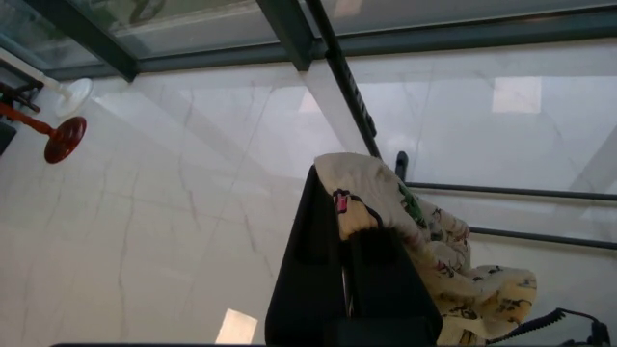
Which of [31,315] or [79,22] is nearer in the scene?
[31,315]

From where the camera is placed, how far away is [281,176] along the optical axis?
135.9cm

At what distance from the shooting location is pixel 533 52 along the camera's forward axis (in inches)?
45.58

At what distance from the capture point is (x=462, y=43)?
4.122ft

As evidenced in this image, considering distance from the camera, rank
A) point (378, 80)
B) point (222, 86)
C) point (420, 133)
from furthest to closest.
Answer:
point (222, 86), point (378, 80), point (420, 133)

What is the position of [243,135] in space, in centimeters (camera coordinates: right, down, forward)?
(-30.4, -20.2, 153.8)

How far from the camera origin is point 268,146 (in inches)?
57.24

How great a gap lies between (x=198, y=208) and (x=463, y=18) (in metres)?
1.384

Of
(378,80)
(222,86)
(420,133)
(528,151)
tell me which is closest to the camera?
(528,151)

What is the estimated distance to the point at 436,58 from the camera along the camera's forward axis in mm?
1309

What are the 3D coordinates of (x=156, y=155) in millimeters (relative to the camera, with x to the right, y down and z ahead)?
(-813, -116, 1713)

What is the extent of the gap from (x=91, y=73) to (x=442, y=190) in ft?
8.571

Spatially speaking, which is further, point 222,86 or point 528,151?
point 222,86

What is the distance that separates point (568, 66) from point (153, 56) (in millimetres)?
2206

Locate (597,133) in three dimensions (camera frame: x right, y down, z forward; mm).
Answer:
(917, -138, 981)

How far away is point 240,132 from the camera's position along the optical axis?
1.556 meters

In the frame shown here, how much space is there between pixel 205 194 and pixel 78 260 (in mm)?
785

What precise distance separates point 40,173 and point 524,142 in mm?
2725

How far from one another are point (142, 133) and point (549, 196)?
195.4 cm

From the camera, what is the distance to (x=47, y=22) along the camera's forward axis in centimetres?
207.2

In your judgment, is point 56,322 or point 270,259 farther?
point 56,322

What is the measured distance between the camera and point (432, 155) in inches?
45.51

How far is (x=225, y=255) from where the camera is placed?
1290 millimetres
